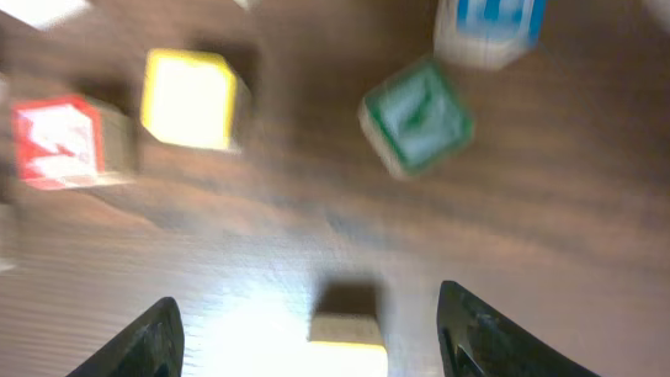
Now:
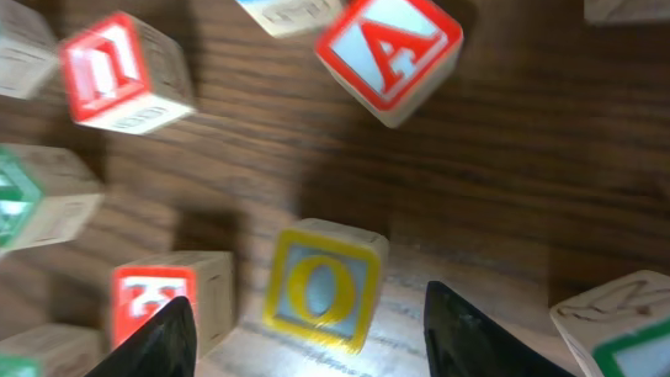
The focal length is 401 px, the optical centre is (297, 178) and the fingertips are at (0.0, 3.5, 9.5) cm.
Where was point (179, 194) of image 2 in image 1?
[76, 71]
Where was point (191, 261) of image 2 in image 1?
[92, 103]
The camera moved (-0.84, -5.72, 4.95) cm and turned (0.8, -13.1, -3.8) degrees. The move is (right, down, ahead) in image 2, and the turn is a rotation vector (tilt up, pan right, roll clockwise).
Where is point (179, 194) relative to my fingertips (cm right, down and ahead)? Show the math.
In image 1: (76, 71)
Lens distortion: small
With the camera's turn undone = (76, 71) rotated by (-0.8, 13.1, 3.8) degrees = (191, 76)
Disparity in y = 76 − 194 = -118 px
Pixels from centre = 76 − 178 = -102 px
Depth = (focal length × move down − pixels from centre × move ahead) ÷ disparity = (401 × (-5.72) − (-102) × 4.95) ÷ (-118) = (-2293.72 − (-504.9)) ÷ (-118) = -1788.82 ÷ (-118) = 15.2 cm
Right of the camera = (x − centre x) × depth ÷ focal length = (179 − 297) × 15.2 ÷ 401 = -4.5 cm
Down from the camera = (y − centre y) × depth ÷ focal length = (194 − 178) × 15.2 ÷ 401 = 0.6 cm
Offset = (right, down, depth) − fingertips = (-4.5, 0.6, 15.2) − (0.0, 3.5, 9.5) = (-4.5, -2.9, 5.7) cm
Between the fingers? no
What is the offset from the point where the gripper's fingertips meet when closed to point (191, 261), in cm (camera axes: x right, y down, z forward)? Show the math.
In image 1: (92, 103)
Lens distortion: small
With the camera's turn undone = (92, 103) rotated by (-0.8, 13.1, 3.8) degrees = (202, 105)
Disparity in y = 105 − 261 = -156 px
Pixels from centre = 105 − 178 = -73 px
Depth = (focal length × move down − pixels from centre × move ahead) ÷ disparity = (401 × (-5.72) − (-73) × 4.95) ÷ (-156) = (-2293.72 − (-361.35)) ÷ (-156) = -1932.37 ÷ (-156) = 12.4 cm
Right of the camera = (x − centre x) × depth ÷ focal length = (191 − 297) × 12.4 ÷ 401 = -3.3 cm
Down from the camera = (y − centre y) × depth ÷ focal length = (261 − 178) × 12.4 ÷ 401 = 2.6 cm
Offset = (right, down, depth) − fingertips = (-3.3, 2.6, 12.4) − (0.0, 3.5, 9.5) = (-3.3, -0.9, 2.9) cm
Between the fingers? no
